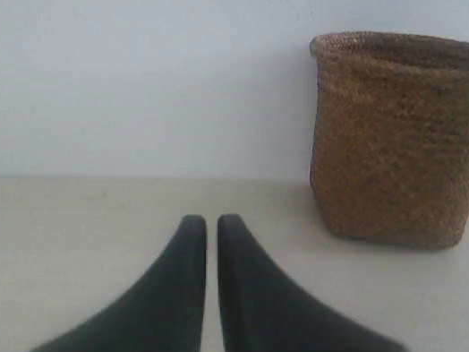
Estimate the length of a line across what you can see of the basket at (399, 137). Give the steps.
Real span: about 29.6 cm
Edges: (405, 34), (405, 246)
Apparent span = 246 - 34 = 212 px
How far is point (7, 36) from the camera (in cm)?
62.2
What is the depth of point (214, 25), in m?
0.628
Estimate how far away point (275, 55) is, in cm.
64.7
